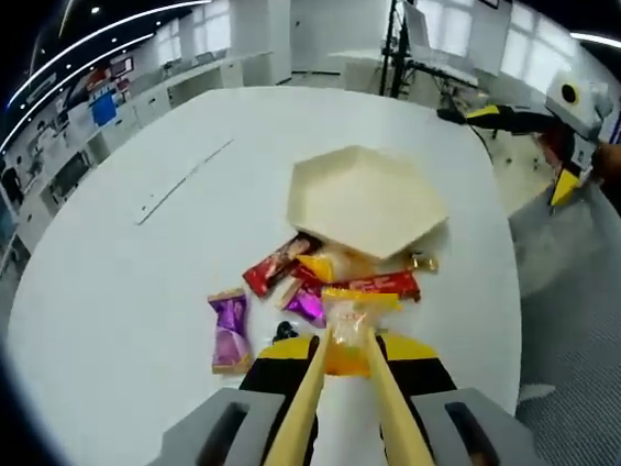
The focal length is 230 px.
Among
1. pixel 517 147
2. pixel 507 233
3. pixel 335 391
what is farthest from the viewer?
pixel 517 147

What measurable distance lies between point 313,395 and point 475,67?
15.825 ft

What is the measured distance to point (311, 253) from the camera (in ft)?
0.87

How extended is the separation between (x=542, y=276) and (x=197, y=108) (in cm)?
109.8

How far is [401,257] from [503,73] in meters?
4.84

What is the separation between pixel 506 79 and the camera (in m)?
1.47

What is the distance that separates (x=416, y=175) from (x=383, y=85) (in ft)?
5.30

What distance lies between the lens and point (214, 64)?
2379mm

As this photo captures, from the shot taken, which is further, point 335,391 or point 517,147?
point 517,147

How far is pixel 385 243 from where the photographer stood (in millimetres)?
260

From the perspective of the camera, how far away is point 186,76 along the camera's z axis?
205.7 cm

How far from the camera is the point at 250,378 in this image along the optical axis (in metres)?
0.07

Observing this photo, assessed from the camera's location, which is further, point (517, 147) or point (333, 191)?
point (517, 147)

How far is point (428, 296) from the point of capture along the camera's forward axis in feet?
0.72

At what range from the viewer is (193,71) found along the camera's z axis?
223.5 cm

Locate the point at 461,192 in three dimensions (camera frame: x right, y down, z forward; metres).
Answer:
(0.250, -0.070, 0.328)

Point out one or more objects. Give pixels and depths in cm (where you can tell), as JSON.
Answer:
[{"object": "candy wrappers", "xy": [305, 285], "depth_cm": 23.0}, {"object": "table", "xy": [139, 296]}, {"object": "hexagonal container", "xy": [365, 202], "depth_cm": 31.3}]

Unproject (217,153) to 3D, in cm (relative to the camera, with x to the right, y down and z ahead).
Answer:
(-20.5, -16.9, 45.2)
